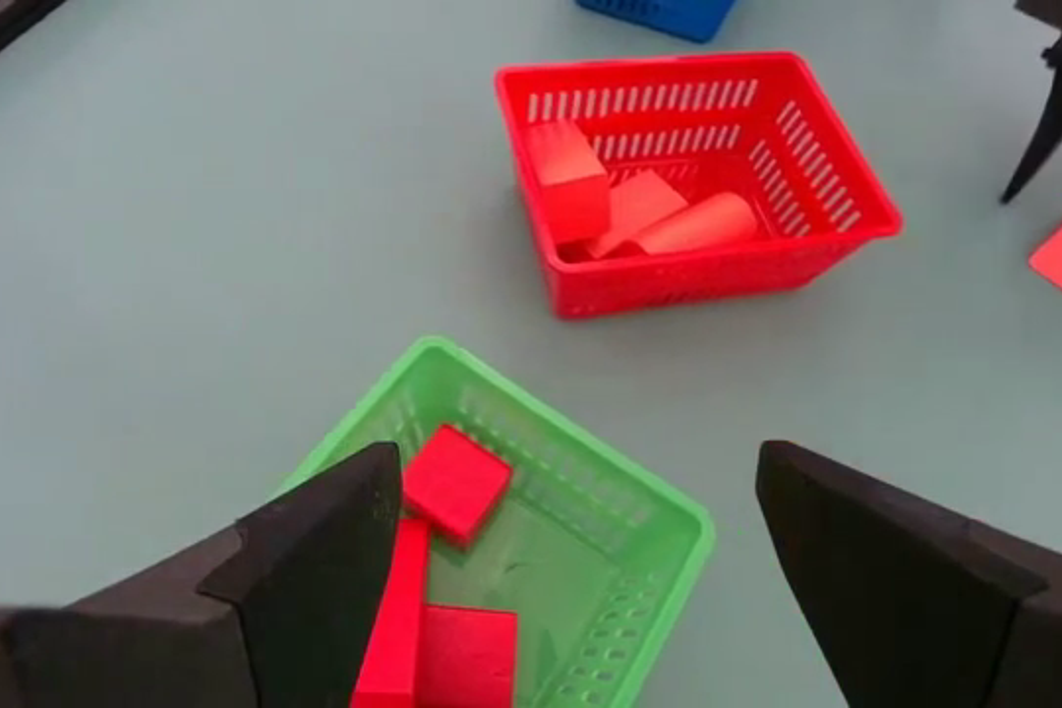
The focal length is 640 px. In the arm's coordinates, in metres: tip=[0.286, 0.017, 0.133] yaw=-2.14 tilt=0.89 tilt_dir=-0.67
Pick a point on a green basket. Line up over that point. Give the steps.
Green basket: at (557, 571)
Going straight down, the gripper lands at: (501, 609)
Gap right in the picture ≈ 0.020 m
Gap up in the picture ≈ 0.014 m
Picture right, in the arm's axes = (cos(yaw), sin(yaw)) = (cos(-2.14), sin(-2.14)) = (-0.539, -0.842)
Picture up, in the arm's axes = (-sin(yaw), cos(yaw)) = (0.842, -0.539)
Move = gap right × picture right + gap up × picture up = 0.020 × (-0.539, -0.842) + 0.014 × (0.842, -0.539) = (0.001, -0.024) m
New position = tip + move = (0.286, 0.017) + (0.001, -0.024) = (0.287, -0.007) m
Length of the move = √(0.001² + (-0.024)²) = 0.024 m
Lined up to begin with (within 0.02 m)? 0.024 ≥ 0.02, so no
